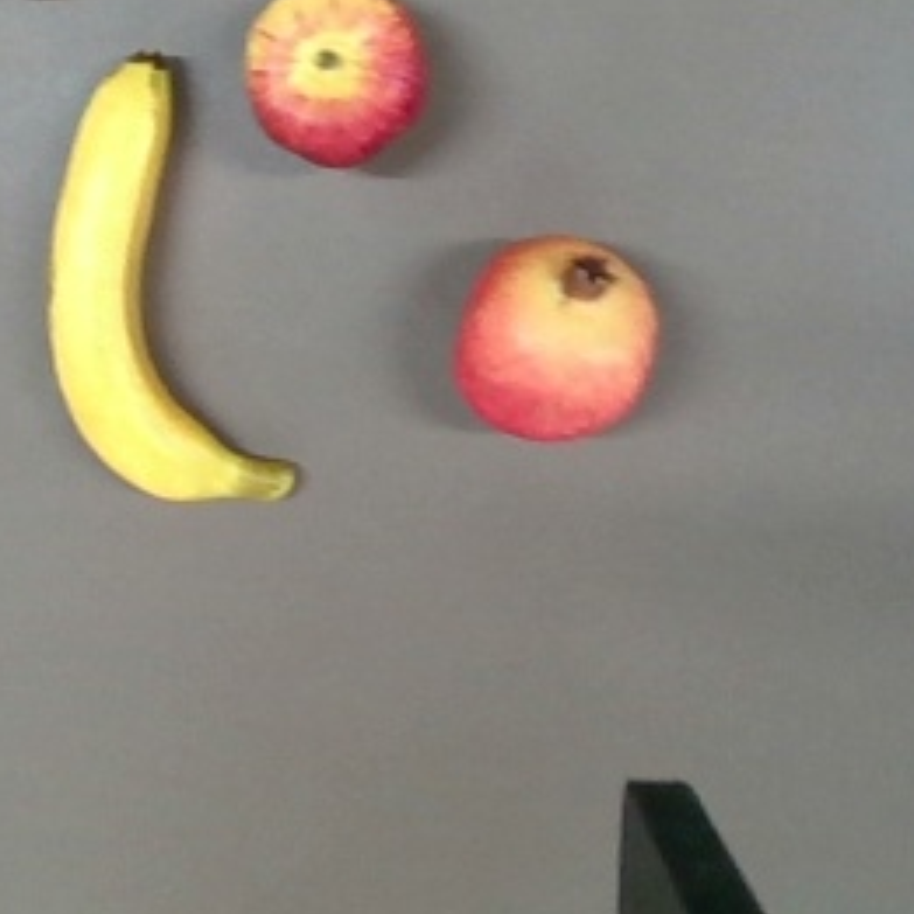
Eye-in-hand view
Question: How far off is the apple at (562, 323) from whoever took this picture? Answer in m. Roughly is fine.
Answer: Approx. 0.49 m

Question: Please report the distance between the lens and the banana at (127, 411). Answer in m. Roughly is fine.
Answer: Approx. 0.56 m

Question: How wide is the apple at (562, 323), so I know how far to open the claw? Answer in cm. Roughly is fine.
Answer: Approx. 7 cm

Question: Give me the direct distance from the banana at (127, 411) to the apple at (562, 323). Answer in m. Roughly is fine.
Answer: Approx. 0.18 m

